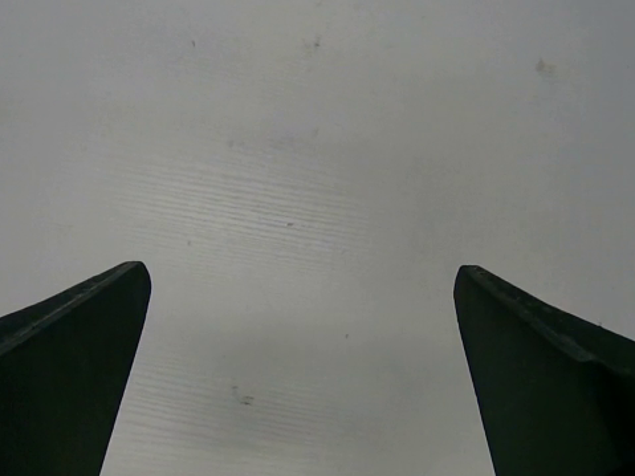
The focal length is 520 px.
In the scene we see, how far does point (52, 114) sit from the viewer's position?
0.374m

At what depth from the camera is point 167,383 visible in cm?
36.9

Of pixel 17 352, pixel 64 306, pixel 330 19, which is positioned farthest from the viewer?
pixel 330 19

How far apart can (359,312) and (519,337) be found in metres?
0.288

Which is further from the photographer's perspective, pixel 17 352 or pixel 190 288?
pixel 190 288

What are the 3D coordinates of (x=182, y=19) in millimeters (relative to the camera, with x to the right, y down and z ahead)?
(-104, -169, 392)

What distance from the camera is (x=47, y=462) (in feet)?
0.320

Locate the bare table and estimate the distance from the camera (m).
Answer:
(300,154), 0.391 m

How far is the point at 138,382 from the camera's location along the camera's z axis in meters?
0.367

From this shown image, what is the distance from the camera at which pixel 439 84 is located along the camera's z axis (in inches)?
16.16

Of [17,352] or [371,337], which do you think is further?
[371,337]

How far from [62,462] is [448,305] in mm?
331

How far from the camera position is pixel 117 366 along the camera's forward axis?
5.11 inches

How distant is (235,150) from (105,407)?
0.285 metres

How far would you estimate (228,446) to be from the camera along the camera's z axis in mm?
371

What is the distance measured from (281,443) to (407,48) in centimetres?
31.7

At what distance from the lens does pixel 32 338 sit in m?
0.091

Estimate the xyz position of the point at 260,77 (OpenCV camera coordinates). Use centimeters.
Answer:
(-4.4, -12.4, 39.5)
